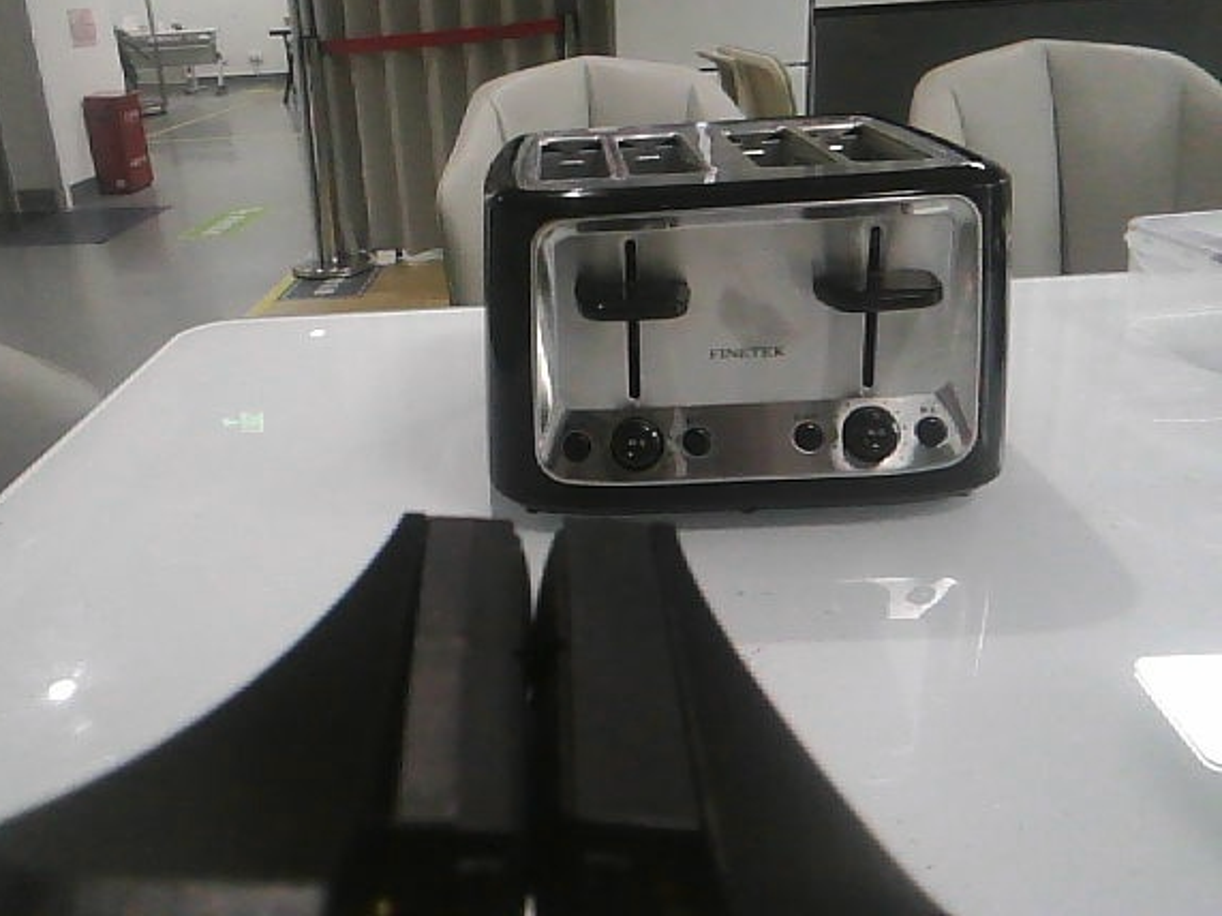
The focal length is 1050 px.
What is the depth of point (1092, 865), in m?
0.329
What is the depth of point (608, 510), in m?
0.541
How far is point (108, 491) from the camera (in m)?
0.630
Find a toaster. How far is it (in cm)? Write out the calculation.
Location: (747, 315)
Edges: (487, 322), (1004, 306)
Span in pixels = √((1004 − 487)² + (322 − 306)²) = 517 px
Physical span ≈ 24.9 cm
Distance from the camera = focal length × physical span ÷ span in pixels = 1050 × 24.9 ÷ 517 = 50.6 cm
